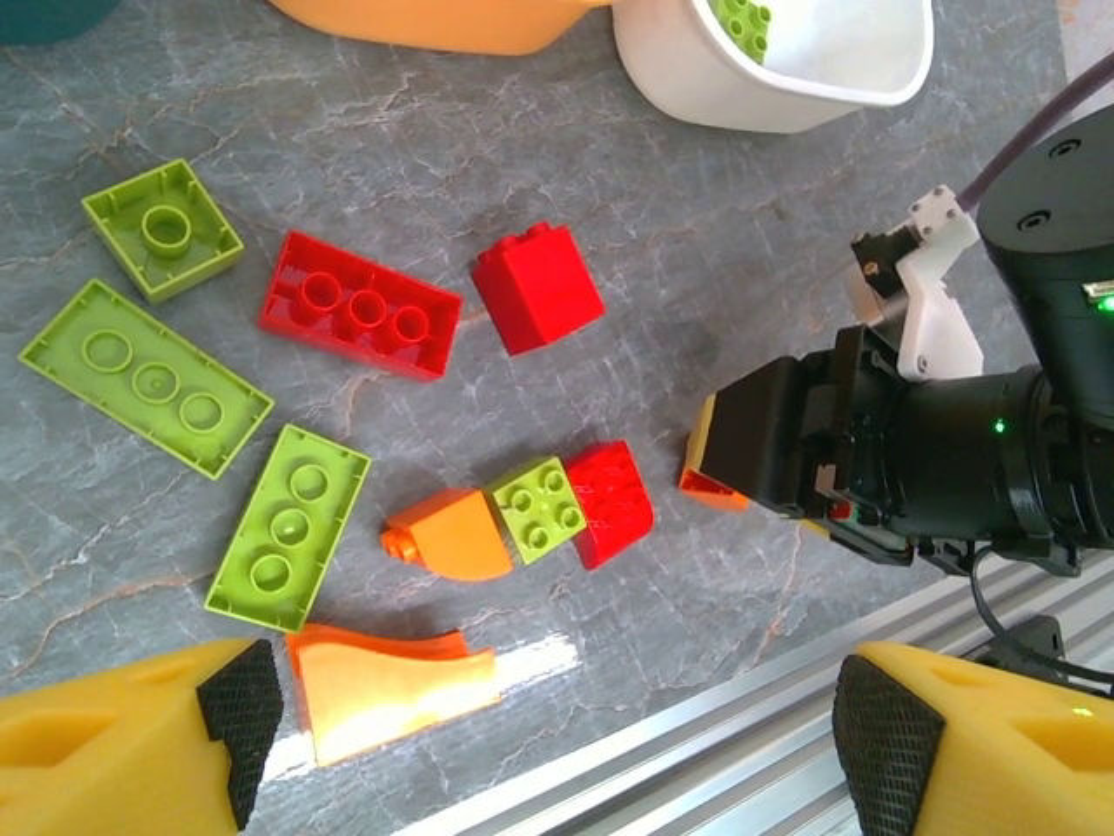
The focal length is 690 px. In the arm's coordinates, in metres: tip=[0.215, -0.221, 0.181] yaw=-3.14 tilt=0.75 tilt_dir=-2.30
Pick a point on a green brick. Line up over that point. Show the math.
Green brick: at (101, 349)
Spot straight below the gripper: (311, 558)
Gap right in the picture ≈ -0.063 m
Gap up in the picture ≈ 0.067 m
Picture right, in the arm's axes = (cos(yaw), sin(yaw)) = (cos(-3.14), sin(-3.14)) = (-1.000, -0.002)
Picture up, in the arm's axes = (-sin(yaw), cos(yaw)) = (0.002, -1.000)
Move = gap right × picture right + gap up × picture up = -0.063 × (-1.000, -0.002) + 0.067 × (0.002, -1.000) = (0.063, -0.067) m
Target = tip + move = (0.215, -0.221) + (0.063, -0.067) = (0.278, -0.288) m
Distance to move = √(0.063² + (-0.067)²) = 0.092 m
Lined up before the move (within 0.02 m)? 0.092 ≥ 0.02, so no
